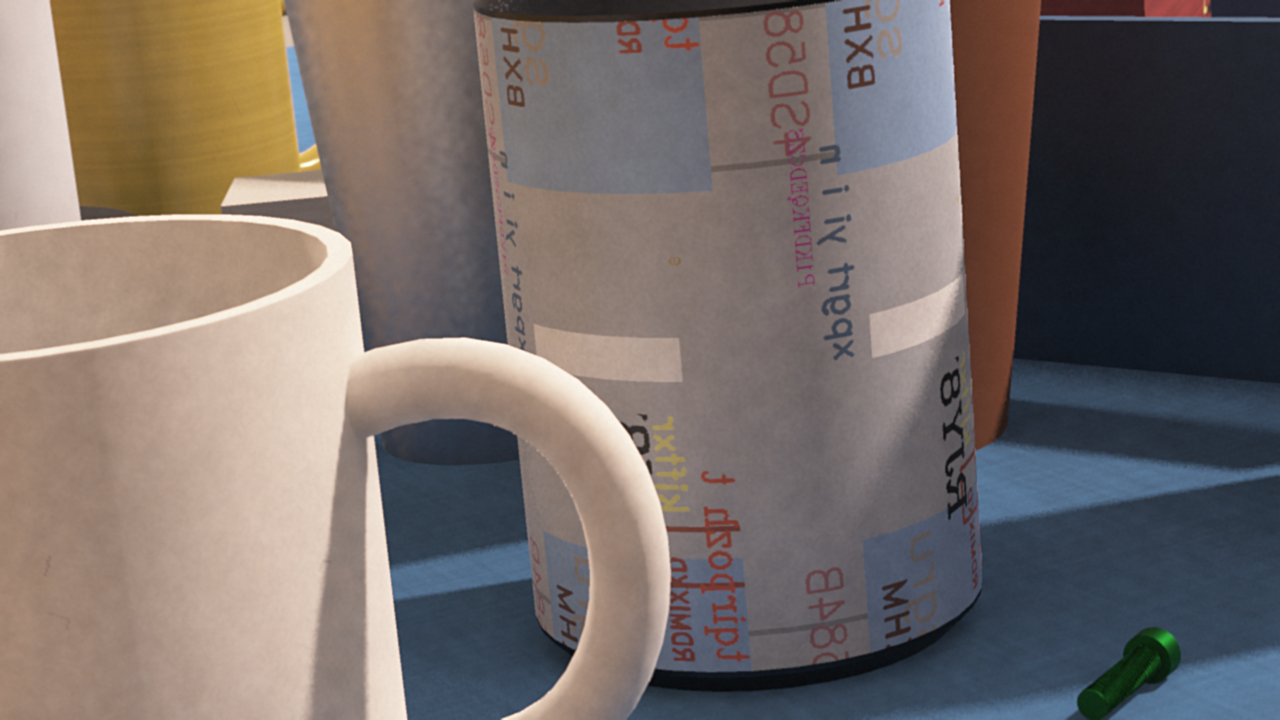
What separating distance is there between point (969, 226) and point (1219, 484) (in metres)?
0.067

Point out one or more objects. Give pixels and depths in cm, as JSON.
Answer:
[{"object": "bolt", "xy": [1131, 672], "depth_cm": 38.9}]

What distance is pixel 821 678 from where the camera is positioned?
0.409 meters

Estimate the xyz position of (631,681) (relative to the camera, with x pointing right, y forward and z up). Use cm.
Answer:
(-0.1, 32.9, -4.0)

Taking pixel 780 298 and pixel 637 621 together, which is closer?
pixel 637 621

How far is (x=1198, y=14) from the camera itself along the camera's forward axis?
2.276 ft

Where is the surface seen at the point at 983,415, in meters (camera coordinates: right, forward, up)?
(0.067, 0.519, -0.011)

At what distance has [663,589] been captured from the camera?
32.7 cm

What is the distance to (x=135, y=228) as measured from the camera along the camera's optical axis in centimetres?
36.4

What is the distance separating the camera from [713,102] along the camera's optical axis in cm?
38.2

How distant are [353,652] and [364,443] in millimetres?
26

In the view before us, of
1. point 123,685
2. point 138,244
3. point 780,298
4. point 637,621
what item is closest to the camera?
point 123,685

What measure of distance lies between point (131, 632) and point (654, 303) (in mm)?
115

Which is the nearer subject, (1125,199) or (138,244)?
(138,244)

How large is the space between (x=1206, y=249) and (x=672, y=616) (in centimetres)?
19.3

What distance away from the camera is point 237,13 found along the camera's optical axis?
71.0cm

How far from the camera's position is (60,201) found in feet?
2.053

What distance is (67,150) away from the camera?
63.1cm
